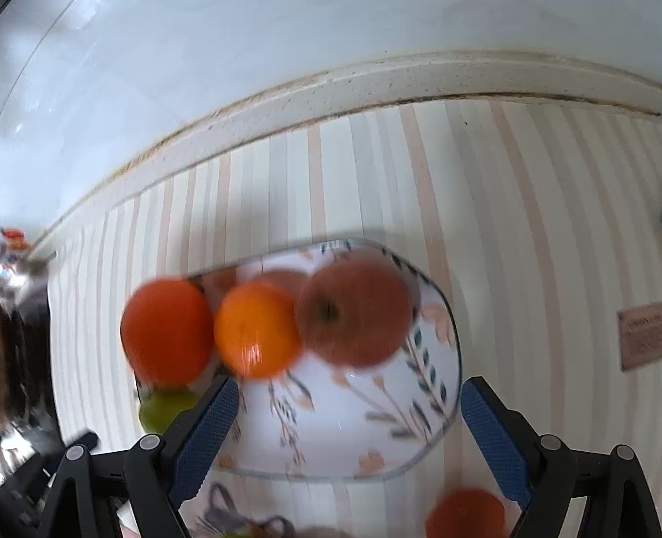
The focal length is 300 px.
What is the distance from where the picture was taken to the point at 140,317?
0.170 m

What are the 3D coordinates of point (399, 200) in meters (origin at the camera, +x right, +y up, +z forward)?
(0.050, 0.051, 0.215)

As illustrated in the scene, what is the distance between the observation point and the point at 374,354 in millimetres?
142

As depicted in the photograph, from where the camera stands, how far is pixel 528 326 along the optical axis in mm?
172

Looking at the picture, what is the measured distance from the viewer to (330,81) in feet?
0.688

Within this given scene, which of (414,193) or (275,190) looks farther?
(275,190)

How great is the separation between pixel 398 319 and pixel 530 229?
0.130 meters

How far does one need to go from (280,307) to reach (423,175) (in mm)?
142

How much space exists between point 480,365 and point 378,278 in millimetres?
102

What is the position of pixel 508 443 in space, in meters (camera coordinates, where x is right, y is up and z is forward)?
(0.049, -0.047, 0.062)

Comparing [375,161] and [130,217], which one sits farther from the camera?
[130,217]

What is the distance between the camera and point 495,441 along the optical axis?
6.9cm

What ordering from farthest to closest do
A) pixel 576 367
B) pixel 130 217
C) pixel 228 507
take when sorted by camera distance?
pixel 130 217, pixel 228 507, pixel 576 367

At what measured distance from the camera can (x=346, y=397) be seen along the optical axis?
19.1cm

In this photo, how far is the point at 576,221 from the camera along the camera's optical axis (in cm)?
17.3

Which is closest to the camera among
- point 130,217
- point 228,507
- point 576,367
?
point 576,367

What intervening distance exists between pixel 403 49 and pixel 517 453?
0.850 feet

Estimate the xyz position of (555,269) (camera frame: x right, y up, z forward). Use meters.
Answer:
(0.161, 0.004, 0.173)

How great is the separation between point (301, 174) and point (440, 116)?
5.05 inches

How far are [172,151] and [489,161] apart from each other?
0.291 metres

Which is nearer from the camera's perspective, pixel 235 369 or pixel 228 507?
pixel 235 369

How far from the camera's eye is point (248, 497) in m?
0.203

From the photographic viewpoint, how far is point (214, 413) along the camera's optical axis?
0.282ft
